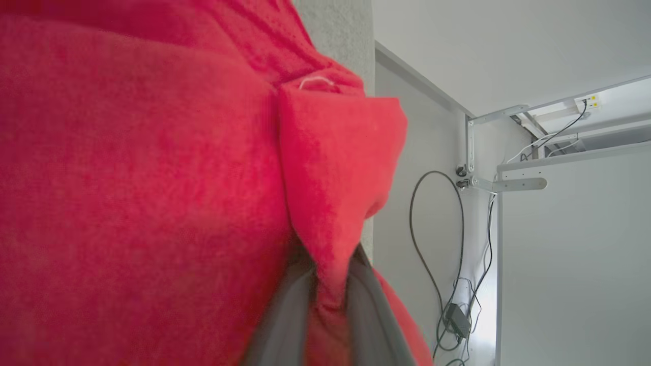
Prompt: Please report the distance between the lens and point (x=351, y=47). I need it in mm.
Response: 186

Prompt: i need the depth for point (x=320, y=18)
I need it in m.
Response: 0.165

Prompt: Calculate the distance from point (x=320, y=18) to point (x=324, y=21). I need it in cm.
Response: 0.4

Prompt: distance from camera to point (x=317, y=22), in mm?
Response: 162

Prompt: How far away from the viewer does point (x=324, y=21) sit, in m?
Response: 0.167

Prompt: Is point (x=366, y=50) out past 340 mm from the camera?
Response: no

